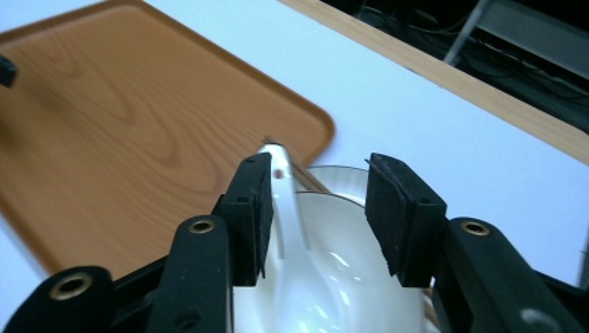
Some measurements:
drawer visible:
no
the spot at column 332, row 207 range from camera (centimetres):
19
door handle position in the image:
no door handle in this image
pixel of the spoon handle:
column 286, row 208
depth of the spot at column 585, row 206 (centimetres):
30
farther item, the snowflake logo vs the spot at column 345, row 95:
can't see any snowflake logo
